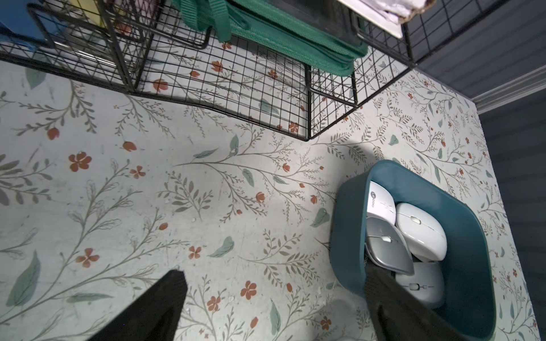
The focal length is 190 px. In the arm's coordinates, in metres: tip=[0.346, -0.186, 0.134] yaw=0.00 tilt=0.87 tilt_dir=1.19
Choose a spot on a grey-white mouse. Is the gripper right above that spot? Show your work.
Grey-white mouse: pixel (423, 284)
Spot straight below the gripper: (225, 256)
Gap right in the image ≈ 0.272 m
Gap up in the image ≈ -0.040 m
Image right, in the arm's axes = (cos(yaw), sin(yaw)) = (cos(0.00), sin(0.00)) = (1.000, 0.000)
Image up, in the arm's axes = (-sin(yaw), cos(yaw)) = (0.000, 1.000)
Move = gap right * image right + gap up * image up = 0.272 * (1.000, 0.000) + (-0.040) * (0.000, 1.000) = (0.272, -0.040) m
Target = tip + move = (0.346, -0.186) + (0.272, -0.040) = (0.618, -0.226) m
Distance to move = sqrt(0.272^2 + (-0.040)^2) = 0.275 m
Lined up (within 0.02 m)? 0.275 >= 0.02, so no
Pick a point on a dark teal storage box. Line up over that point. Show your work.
Dark teal storage box: pixel (467, 310)
Spot straight below the gripper: (225, 256)
Gap right in the image ≈ 0.328 m
Gap up in the image ≈ -0.072 m
Image right, in the arm's axes = (cos(yaw), sin(yaw)) = (cos(0.00), sin(0.00)) = (1.000, 0.000)
Image up, in the arm's axes = (-sin(yaw), cos(yaw)) = (0.000, 1.000)
Move = gap right * image right + gap up * image up = 0.328 * (1.000, 0.000) + (-0.072) * (0.000, 1.000) = (0.328, -0.072) m
Target = tip + move = (0.346, -0.186) + (0.328, -0.072) = (0.674, -0.258) m
Distance to move = sqrt(0.328^2 + (-0.072)^2) = 0.336 m
Lined up before the move (within 0.02 m)? 0.336 >= 0.02, so no
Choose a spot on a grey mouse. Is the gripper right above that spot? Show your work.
Grey mouse: pixel (389, 255)
Spot straight below the gripper: (225, 256)
Gap right in the image ≈ 0.170 m
Gap up in the image ≈ 0.001 m
Image right, in the arm's axes = (cos(yaw), sin(yaw)) = (cos(0.00), sin(0.00)) = (1.000, 0.000)
Image up, in the arm's axes = (-sin(yaw), cos(yaw)) = (0.000, 1.000)
Move = gap right * image right + gap up * image up = 0.170 * (1.000, 0.000) + 0.001 * (0.000, 1.000) = (0.170, 0.001) m
Target = tip + move = (0.346, -0.186) + (0.170, 0.001) = (0.516, -0.185) m
Distance to move = sqrt(0.170^2 + 0.001^2) = 0.170 m
Lined up (within 0.02 m)? 0.170 >= 0.02, so no
